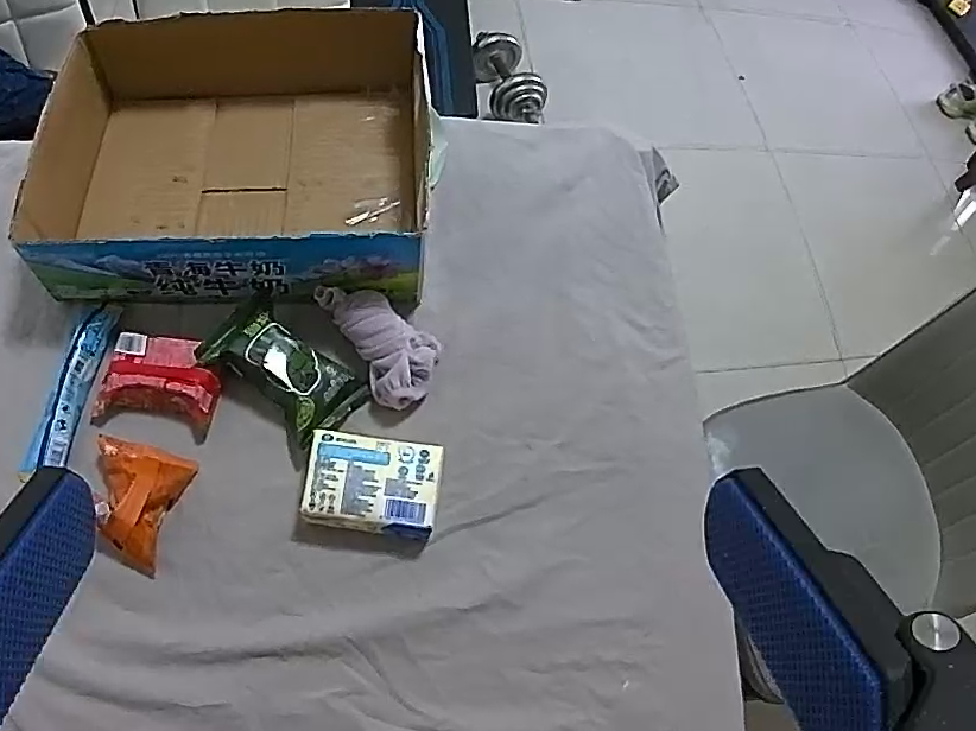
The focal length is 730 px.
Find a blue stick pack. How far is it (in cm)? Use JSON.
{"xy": [68, 391], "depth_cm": 64.6}
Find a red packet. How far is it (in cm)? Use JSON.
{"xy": [154, 385], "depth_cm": 64.9}
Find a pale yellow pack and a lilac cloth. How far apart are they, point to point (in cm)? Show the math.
Pale yellow pack: at (372, 481), depth ≈ 60.5 cm
Lilac cloth: at (393, 347), depth ≈ 66.4 cm
Difference in the image plane ≈ 11.1 cm
Depth difference = 66.4 - 60.5 = 5.9 cm
Straight-line distance = √(difference in the image plane² + depth difference²) = √(11.1² + 5.9²) = 12.6 cm
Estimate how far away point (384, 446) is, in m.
0.623
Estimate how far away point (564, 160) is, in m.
0.814
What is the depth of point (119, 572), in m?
0.553
